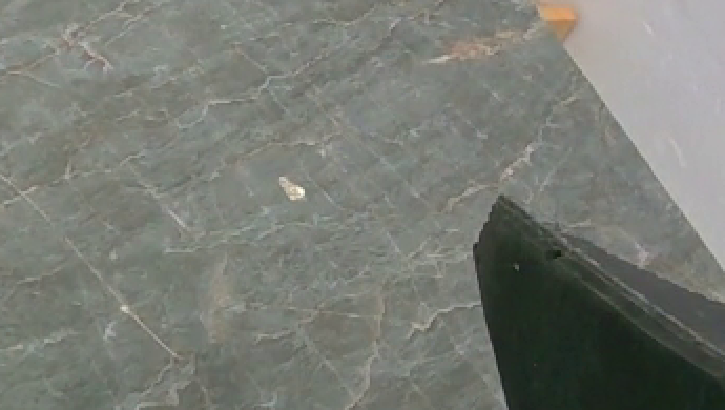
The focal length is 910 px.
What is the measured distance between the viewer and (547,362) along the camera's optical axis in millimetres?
125

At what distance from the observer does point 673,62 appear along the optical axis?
1.317 ft

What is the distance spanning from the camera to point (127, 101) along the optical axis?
288 millimetres

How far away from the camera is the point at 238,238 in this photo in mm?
274

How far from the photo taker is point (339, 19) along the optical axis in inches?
13.74

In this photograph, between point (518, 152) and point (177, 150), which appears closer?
point (177, 150)

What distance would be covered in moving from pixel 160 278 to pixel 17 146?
60mm

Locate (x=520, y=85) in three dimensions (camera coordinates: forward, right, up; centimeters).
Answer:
(36.5, 6.0, 4.7)

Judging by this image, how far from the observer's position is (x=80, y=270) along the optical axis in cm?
24.8

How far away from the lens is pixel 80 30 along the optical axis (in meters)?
0.298

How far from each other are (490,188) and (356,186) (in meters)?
0.051

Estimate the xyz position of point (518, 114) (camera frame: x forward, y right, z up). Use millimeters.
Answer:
(354, 57, 35)

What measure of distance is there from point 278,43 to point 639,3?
0.175 metres

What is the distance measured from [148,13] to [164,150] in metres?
0.061

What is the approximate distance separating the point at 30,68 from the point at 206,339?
0.107 m

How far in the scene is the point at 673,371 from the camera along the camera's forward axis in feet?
0.302

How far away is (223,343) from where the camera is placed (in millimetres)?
253

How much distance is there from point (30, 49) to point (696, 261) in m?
0.242

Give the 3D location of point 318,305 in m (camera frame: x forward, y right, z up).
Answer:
(0.272, -0.014, -0.029)
